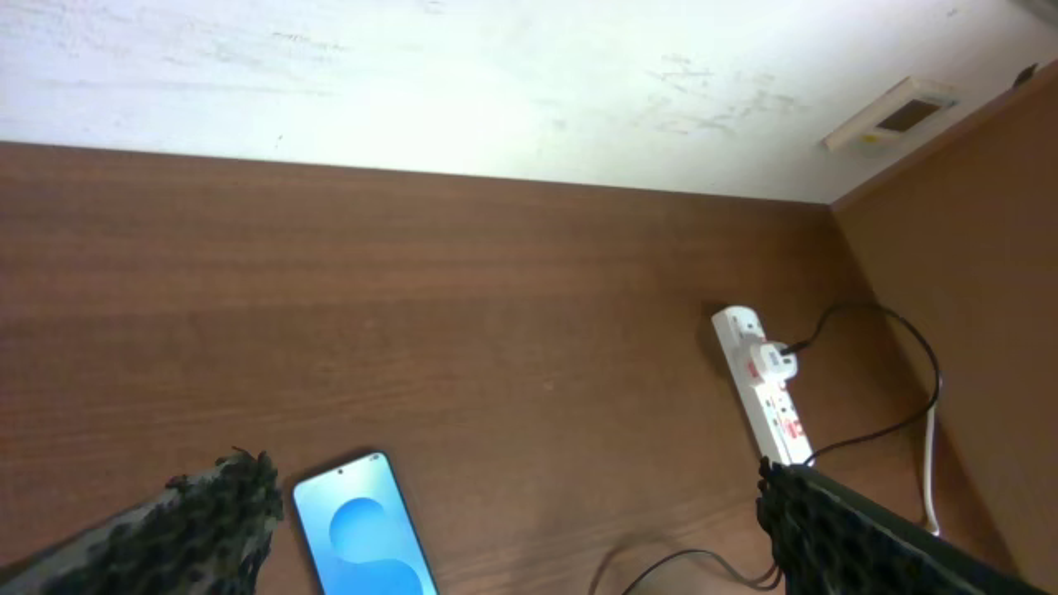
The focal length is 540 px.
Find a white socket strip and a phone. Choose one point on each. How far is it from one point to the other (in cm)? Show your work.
White socket strip: pixel (784, 445), depth ≈ 61.7 cm
Phone: pixel (366, 547), depth ≈ 39.5 cm
Offset in the image plane ≈ 41.6 cm
Depth offset = 61.7 − 39.5 = 22.2 cm
Distance = √(offset in the image plane² + depth offset²) = √(41.6² + 22.2²) = 47.2 cm
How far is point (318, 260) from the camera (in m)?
0.484
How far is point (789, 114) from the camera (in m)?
0.662
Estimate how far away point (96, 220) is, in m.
0.414
